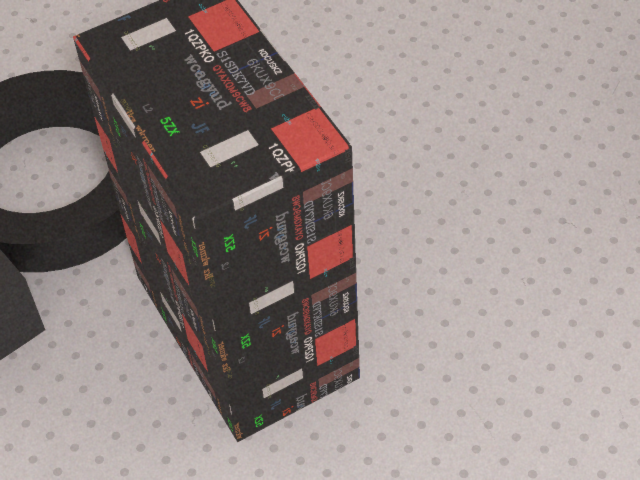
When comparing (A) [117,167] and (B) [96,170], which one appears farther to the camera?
(B) [96,170]

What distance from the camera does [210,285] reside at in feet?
1.637

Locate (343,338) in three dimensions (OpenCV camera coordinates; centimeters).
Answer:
(1.0, 4.3, 58.1)

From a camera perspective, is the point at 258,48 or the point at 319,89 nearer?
the point at 258,48

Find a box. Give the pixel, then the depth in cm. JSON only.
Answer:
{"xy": [230, 203], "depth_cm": 46.9}

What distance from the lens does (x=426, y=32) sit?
0.746 meters

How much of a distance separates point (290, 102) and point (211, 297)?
7.9 cm

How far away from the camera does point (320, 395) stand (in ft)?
1.997

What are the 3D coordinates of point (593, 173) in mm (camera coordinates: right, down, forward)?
(140, -34, 682)

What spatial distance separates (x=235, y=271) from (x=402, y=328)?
0.152 m

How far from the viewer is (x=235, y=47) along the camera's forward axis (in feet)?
1.680

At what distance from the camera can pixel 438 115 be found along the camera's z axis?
0.709 metres

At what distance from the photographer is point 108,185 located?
2.165 ft

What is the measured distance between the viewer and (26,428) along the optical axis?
0.609 metres

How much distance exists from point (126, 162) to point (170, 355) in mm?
126

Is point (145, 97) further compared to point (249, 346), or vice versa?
point (249, 346)

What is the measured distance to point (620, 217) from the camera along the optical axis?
2.182 ft

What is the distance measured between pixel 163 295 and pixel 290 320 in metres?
0.083
